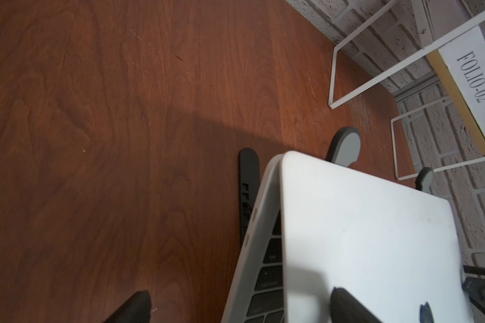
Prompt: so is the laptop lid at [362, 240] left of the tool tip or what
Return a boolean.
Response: False

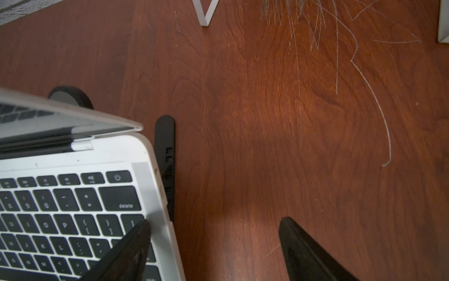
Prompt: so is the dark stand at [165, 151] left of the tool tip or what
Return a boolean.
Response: True

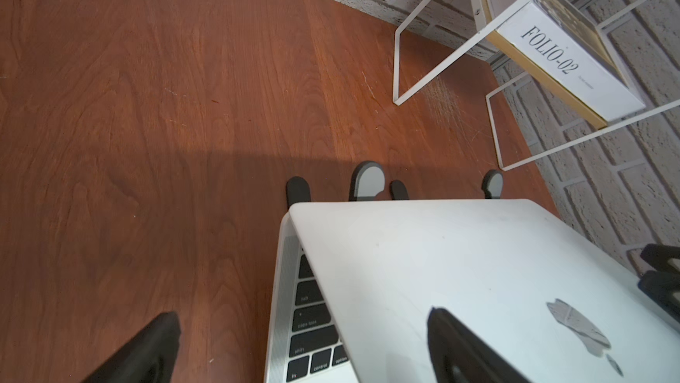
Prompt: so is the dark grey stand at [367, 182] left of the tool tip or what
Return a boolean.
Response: False

